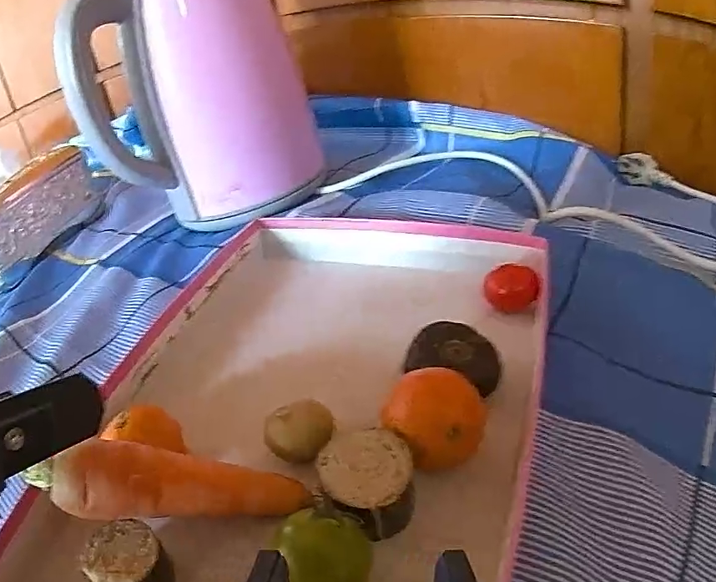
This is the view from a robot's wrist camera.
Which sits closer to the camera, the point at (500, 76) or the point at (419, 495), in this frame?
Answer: I'd say the point at (419, 495).
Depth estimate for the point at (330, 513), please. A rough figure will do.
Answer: Approximately 0.15 m.
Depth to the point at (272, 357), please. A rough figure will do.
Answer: About 0.26 m from the camera.
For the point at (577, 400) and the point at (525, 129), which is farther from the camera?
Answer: The farther one is the point at (525, 129).
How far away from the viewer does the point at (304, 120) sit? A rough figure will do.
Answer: 0.41 m or so.
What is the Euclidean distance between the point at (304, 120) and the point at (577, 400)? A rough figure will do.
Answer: The distance is about 0.31 m.
